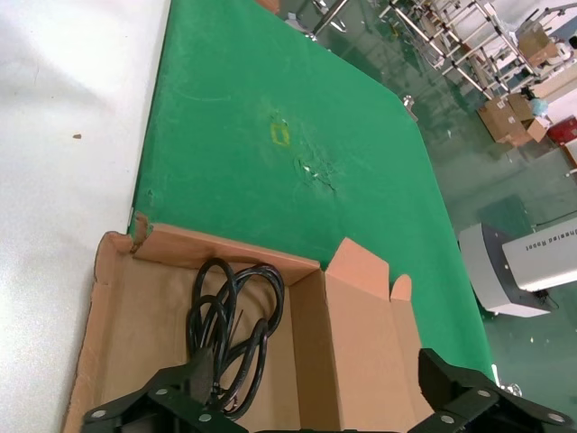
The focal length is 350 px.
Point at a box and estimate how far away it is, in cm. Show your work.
Pixel: (537, 49)
Endpoints: (525, 31), (545, 59)
Apparent span = sqrt((545 - 525)^2 + (59 - 31)^2) = 34 px
Physical span: about 40.6 cm
Depth = focal length * physical span / apparent span = 350 * 40.6 / 34 = 417.9 cm
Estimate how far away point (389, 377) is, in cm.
41.2
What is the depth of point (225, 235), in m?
0.374
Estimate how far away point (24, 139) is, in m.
0.298
